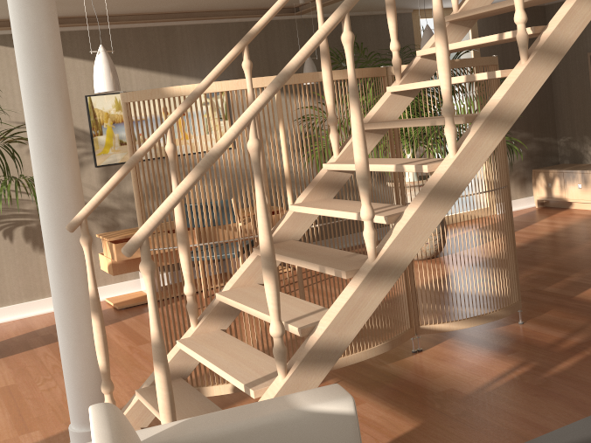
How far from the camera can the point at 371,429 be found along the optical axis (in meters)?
3.53

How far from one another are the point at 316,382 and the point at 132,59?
4.88 m

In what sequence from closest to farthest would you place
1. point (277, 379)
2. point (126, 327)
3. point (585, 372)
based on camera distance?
point (277, 379) → point (585, 372) → point (126, 327)

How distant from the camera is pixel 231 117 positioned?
741cm

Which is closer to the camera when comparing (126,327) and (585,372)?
(585,372)

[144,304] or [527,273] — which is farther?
[144,304]

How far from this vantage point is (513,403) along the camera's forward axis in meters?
3.61

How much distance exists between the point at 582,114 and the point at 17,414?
7.04m

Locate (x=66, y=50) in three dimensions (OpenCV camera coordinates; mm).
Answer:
(-1977, -1478, 6688)

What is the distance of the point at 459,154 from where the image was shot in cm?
300

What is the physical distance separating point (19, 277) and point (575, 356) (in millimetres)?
4599

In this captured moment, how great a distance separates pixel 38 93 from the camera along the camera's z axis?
343 cm

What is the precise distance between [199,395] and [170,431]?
99cm

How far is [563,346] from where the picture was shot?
4269mm

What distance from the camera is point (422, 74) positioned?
4.02 m

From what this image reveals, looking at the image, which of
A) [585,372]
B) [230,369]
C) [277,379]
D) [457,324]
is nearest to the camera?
[277,379]

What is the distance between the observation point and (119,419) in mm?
2040

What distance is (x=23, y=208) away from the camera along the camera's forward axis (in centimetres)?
664

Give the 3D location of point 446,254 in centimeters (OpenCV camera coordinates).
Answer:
(138, 30, 707)

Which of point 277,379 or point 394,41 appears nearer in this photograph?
point 277,379

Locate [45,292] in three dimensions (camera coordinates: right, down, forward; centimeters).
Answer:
(-213, 60, 678)

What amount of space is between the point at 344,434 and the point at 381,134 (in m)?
1.93

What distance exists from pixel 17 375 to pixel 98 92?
6.57 feet
